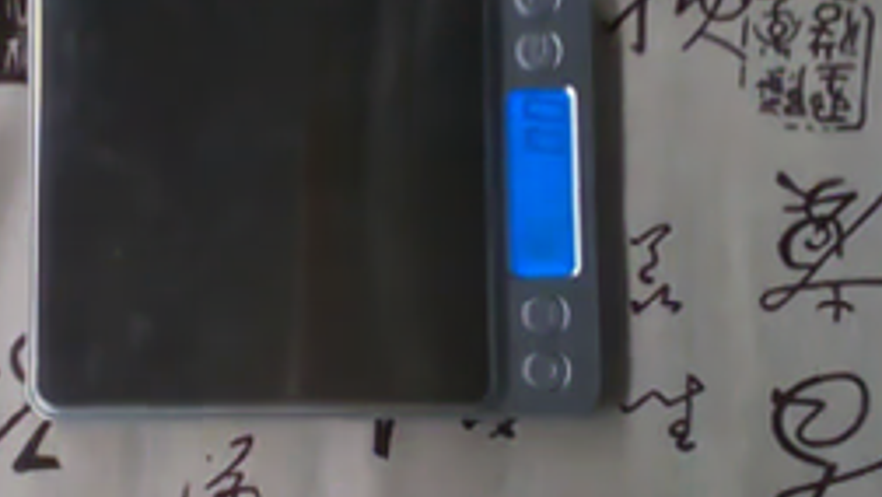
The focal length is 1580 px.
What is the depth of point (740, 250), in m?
0.356
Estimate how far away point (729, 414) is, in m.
0.352
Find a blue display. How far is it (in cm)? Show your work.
Location: (537, 110)
Edge pixels: (538, 88), (544, 277)
Size in pixels = √((544 - 538)² + (277 - 88)²) = 189 px
Real size ≈ 4.2 cm
Depth = focal length × real size / size in pixels = 1580 × 4.2 / 189 = 35.1 cm
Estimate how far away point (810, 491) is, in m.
0.350
